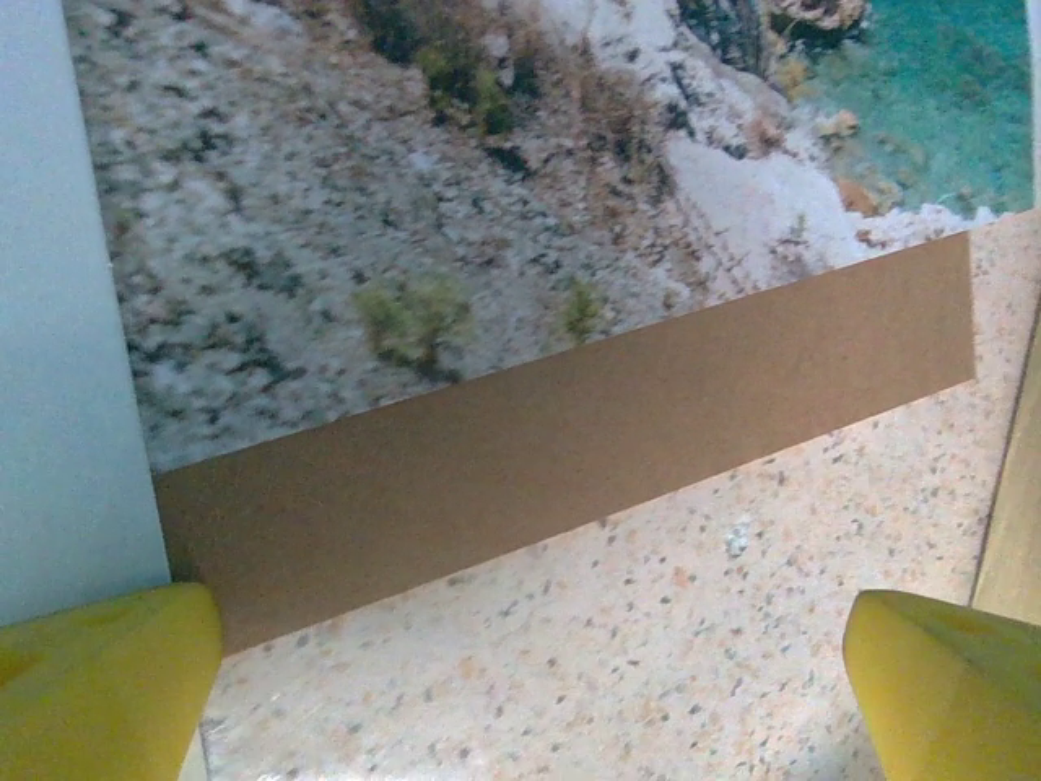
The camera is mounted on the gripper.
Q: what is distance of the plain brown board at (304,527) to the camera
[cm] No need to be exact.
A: 10 centimetres
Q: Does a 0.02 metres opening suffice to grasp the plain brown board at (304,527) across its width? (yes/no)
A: No
